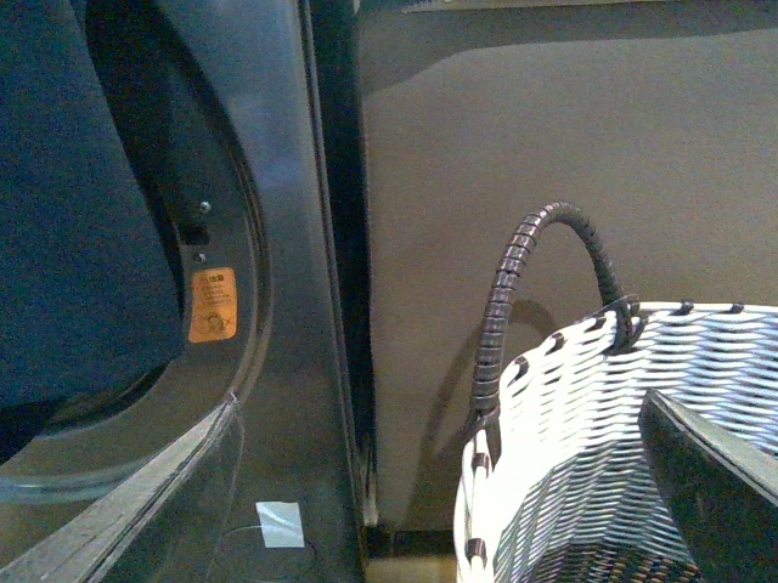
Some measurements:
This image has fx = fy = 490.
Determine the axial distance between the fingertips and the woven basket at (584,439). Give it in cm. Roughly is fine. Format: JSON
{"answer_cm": 18}
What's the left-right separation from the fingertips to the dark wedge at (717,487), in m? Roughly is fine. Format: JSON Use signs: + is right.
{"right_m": 0.05}
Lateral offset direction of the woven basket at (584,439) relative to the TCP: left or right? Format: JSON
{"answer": "right"}
